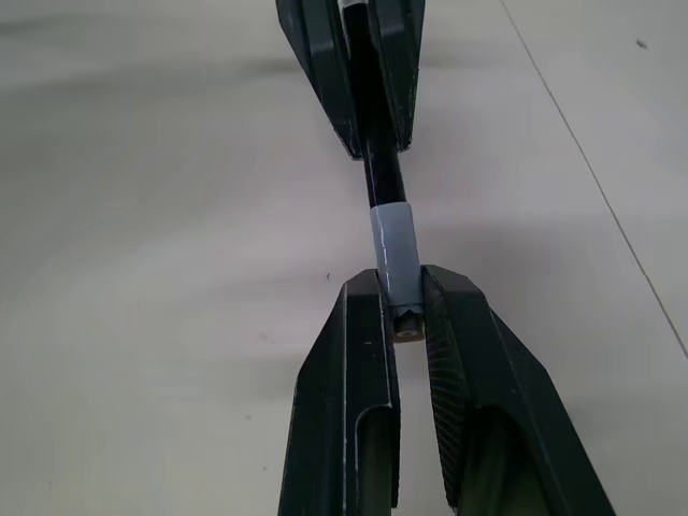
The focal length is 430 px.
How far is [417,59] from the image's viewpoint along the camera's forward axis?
106 millimetres

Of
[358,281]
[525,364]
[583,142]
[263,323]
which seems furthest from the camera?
[583,142]

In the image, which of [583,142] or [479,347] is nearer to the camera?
[479,347]

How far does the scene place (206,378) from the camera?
15.1cm

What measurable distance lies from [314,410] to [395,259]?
0.142 ft

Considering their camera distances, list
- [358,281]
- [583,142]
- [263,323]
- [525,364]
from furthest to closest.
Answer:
[583,142] > [263,323] > [358,281] > [525,364]

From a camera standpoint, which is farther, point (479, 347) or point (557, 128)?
point (557, 128)

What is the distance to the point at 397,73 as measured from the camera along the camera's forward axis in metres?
0.104

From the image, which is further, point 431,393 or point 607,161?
point 607,161

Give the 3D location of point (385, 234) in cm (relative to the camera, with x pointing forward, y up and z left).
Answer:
(9.6, 0.5, -1.1)

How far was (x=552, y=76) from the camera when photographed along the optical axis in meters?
0.248

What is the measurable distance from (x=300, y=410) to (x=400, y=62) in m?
0.085

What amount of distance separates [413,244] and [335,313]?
2.9 centimetres

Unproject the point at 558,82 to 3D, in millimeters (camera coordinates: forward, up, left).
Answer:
(247, 103, -129)

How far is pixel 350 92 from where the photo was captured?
0.106 metres

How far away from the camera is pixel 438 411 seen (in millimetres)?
76

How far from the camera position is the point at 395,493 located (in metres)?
0.065

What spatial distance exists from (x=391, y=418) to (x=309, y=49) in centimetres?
8.6

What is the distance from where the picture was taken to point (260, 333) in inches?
6.38

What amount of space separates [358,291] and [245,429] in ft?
0.294

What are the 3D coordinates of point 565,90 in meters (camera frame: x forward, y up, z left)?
(0.245, 0.097, -0.133)

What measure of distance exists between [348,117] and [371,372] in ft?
0.223

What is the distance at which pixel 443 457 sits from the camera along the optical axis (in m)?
0.074
